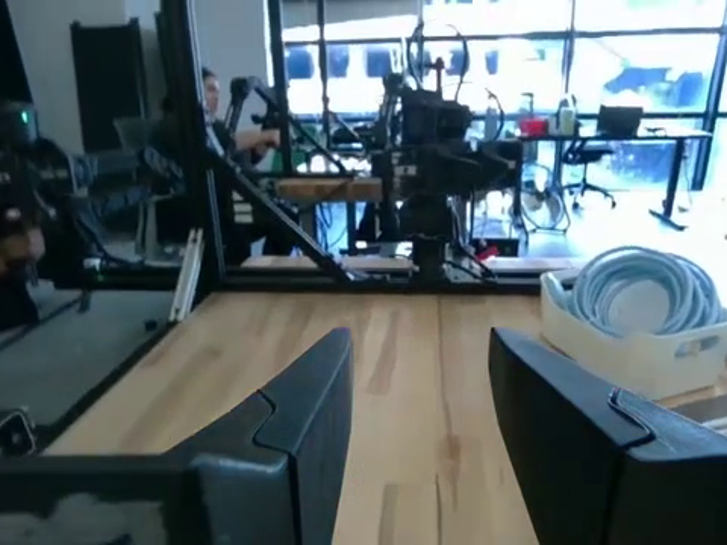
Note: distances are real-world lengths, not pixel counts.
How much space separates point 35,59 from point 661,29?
459.0 cm

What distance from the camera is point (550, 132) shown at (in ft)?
11.560

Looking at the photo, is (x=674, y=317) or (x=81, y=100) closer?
(x=674, y=317)

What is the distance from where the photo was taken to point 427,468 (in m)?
0.421

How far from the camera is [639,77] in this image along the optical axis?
12.491 ft

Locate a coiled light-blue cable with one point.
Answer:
(641, 309)

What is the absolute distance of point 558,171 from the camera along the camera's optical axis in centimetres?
366.0

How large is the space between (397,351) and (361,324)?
0.095 m

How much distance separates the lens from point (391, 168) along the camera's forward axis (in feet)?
1.927

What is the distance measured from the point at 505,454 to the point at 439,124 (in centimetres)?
38.6

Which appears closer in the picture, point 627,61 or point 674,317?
point 674,317

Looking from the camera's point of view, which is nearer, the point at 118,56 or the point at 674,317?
the point at 674,317

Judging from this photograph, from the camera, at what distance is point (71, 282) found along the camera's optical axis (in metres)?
0.867

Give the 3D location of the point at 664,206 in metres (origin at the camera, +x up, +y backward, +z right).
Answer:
(0.525, -3.791, 2.398)

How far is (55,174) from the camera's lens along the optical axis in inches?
35.19

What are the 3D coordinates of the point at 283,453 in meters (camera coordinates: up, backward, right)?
(-0.021, -0.058, -0.009)

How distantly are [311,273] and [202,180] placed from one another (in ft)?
0.738

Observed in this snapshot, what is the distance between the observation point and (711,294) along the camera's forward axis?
51.3 cm
